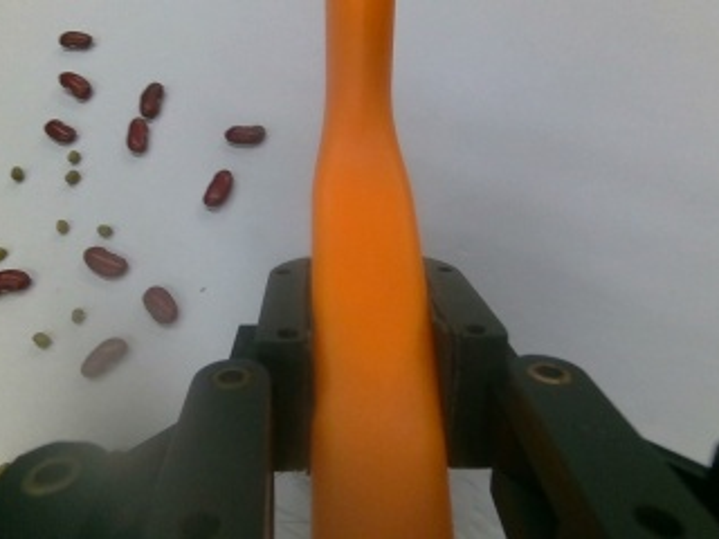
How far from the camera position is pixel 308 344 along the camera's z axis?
0.253 ft

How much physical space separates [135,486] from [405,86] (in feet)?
0.612

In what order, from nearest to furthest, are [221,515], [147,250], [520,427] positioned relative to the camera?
[221,515]
[520,427]
[147,250]

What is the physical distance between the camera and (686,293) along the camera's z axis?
17.0 centimetres

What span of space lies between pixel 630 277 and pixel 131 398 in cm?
16.8

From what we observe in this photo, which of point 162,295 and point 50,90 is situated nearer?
point 162,295

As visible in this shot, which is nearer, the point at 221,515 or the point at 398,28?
the point at 221,515

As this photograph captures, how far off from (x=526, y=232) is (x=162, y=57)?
17.2cm

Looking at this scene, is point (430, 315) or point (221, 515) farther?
point (430, 315)

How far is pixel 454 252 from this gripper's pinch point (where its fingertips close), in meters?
0.071

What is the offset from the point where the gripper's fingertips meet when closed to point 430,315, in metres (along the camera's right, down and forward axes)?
(0.013, 0.001, -0.029)

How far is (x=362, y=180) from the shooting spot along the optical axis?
0.078 metres

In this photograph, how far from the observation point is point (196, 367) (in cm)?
15.3

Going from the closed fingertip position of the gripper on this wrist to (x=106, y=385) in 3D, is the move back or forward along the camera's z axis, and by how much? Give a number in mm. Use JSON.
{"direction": "forward", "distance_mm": 37}

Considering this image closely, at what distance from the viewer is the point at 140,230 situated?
17.4 cm

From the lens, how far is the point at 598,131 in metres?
0.198

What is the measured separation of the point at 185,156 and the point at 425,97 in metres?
0.101

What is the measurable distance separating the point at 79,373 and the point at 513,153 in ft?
0.570

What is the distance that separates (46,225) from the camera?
174 millimetres

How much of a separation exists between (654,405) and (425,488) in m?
0.116

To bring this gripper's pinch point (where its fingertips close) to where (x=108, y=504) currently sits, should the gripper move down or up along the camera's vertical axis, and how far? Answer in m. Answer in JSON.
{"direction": "down", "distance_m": 0.022}

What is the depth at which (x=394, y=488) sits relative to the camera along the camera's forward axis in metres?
0.068

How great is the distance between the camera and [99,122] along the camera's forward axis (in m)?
0.195

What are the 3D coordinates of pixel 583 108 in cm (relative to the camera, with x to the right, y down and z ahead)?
(8.9, -6.4, 20.3)

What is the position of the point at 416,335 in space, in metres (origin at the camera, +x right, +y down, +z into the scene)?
(0.009, 0.011, 0.079)

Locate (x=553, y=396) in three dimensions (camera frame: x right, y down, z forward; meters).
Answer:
(0.025, 0.017, 0.067)

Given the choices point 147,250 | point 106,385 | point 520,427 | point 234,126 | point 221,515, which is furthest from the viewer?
point 234,126
